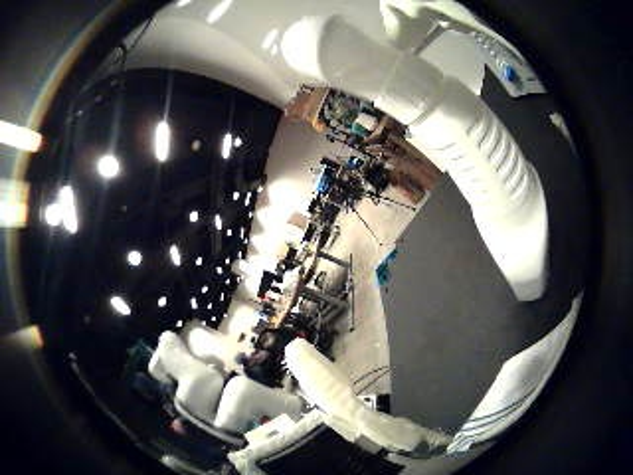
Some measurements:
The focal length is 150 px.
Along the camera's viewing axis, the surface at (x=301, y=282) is 1.8 m out.
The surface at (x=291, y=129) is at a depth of 5.1 m.
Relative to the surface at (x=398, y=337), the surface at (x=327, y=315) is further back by 2.3 m.
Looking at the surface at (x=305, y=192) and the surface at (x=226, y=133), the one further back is the surface at (x=305, y=192).
